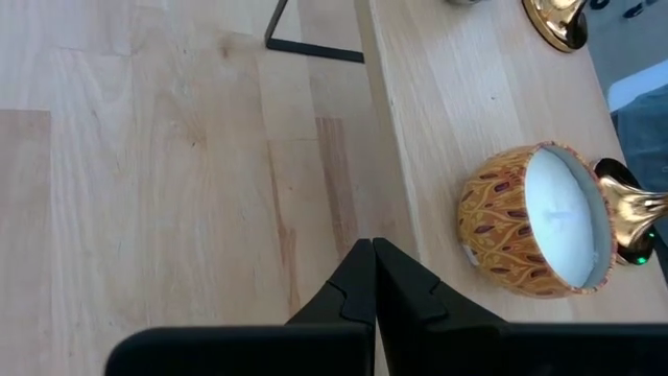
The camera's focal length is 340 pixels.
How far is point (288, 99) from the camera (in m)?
0.293
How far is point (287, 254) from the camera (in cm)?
26.1
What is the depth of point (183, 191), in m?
0.238
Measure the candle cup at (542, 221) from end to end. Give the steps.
Actual size ≈ 6.5 cm
Endpoints: (459, 236), (610, 210)
Size in the image = √((610 - 459)² + (236 - 210)²) = 153 px
